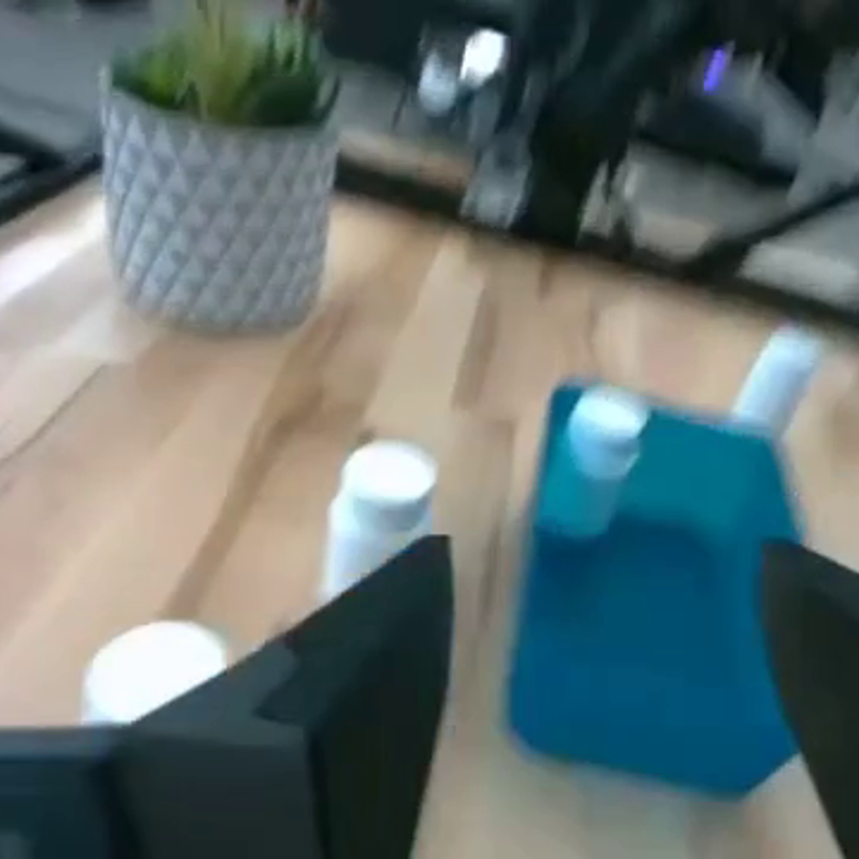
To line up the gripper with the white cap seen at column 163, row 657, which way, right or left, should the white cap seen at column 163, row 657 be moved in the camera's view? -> right
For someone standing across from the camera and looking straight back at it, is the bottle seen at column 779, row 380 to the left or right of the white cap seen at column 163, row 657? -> left
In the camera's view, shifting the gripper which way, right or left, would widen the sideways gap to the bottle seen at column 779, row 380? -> left
